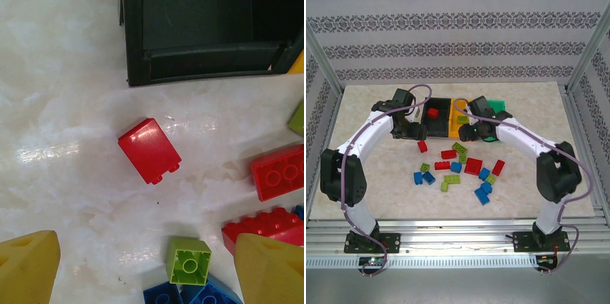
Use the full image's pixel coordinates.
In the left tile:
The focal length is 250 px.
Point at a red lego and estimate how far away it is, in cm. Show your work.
Position in the image: (149, 150)
Opposite edges: (133, 127), (165, 172)
Size in pixels = √((165 − 133)² + (172 − 127)²) = 55 px
Physical size ≈ 4.1 cm
Depth = focal length × physical size ÷ size in pixels = 250 × 4.1 ÷ 55 = 18.6 cm
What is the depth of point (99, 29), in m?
0.20
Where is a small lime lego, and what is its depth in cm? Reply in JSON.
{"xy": [188, 260], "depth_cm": 21.7}
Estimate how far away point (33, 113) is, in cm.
19.9
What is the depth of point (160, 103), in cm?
20.9
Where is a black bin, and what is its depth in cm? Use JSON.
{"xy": [212, 38], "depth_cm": 20.3}
